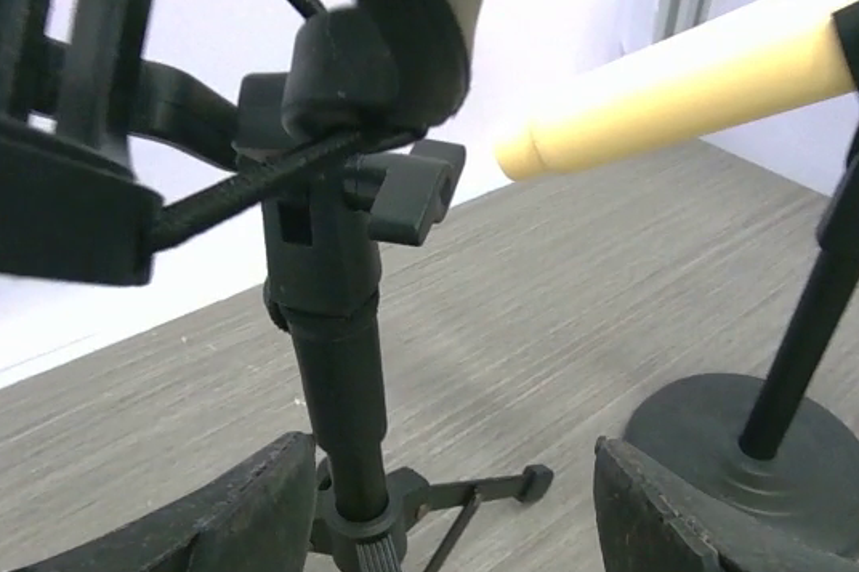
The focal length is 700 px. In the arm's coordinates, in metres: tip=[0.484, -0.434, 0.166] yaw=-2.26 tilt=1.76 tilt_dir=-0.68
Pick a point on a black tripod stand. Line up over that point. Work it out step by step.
Black tripod stand: at (340, 350)
Going straight down, the gripper lands at: (454, 452)
Error right in the image ≈ -0.024 m
Error up in the image ≈ 0.012 m
Image right, in the arm's axes = (cos(yaw), sin(yaw)) = (cos(-2.26), sin(-2.26)) = (-0.636, -0.772)
Image up, in the arm's axes = (-sin(yaw), cos(yaw)) = (0.772, -0.636)
Move = error right · image right + error up · image up = -0.024 · (-0.636, -0.772) + 0.012 · (0.772, -0.636) = (0.025, 0.011) m
New position = tip + move = (0.484, -0.434) + (0.025, 0.011) = (0.509, -0.423) m
Distance to move = √(0.025² + 0.011²) = 0.027 m
Lined up before moving (within 0.02 m)? 0.027 ≥ 0.02, so no
